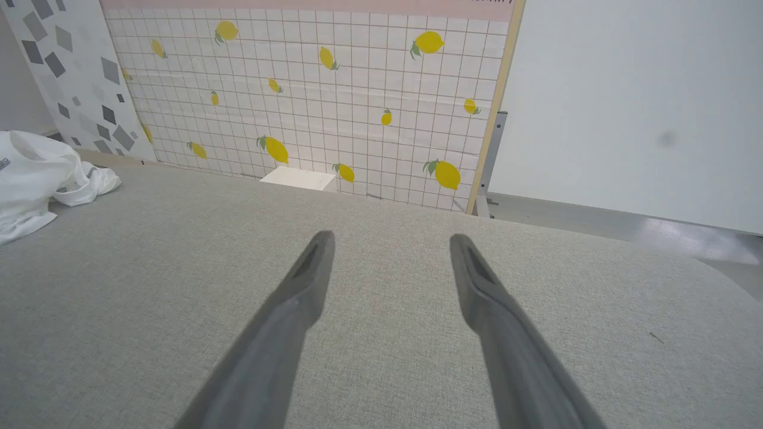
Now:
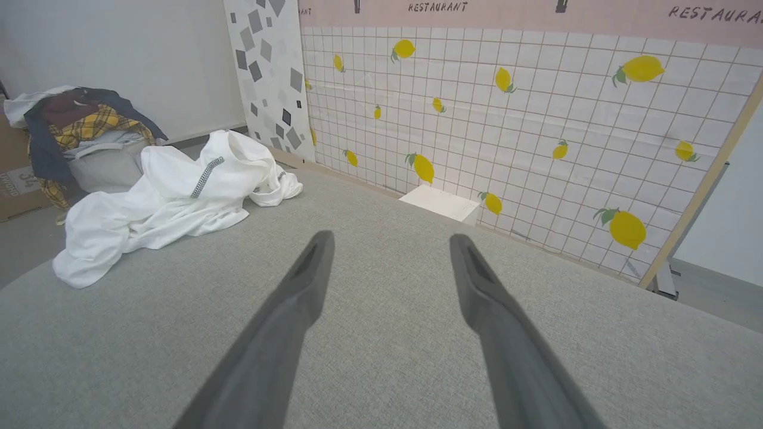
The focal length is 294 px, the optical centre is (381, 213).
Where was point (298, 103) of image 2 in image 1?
[119, 97]
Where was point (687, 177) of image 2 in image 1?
[476, 127]
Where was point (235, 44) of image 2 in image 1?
[19, 34]
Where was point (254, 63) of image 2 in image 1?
[51, 55]
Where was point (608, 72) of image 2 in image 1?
[406, 47]
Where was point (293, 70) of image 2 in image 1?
[104, 60]
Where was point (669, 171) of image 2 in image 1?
[463, 124]
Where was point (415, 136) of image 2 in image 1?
[260, 119]
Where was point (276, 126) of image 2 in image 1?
[98, 127]
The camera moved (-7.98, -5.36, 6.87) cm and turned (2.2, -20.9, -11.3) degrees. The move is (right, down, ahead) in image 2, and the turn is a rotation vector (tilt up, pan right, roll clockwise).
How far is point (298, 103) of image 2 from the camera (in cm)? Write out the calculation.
In image 1: (119, 97)
Lens distortion: too large to triangulate
Depth by eye ≈ 128.0 cm
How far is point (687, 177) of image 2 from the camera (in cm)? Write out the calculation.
In image 1: (476, 127)
Lens distortion: too large to triangulate
Depth by eye ≈ 60.6 cm
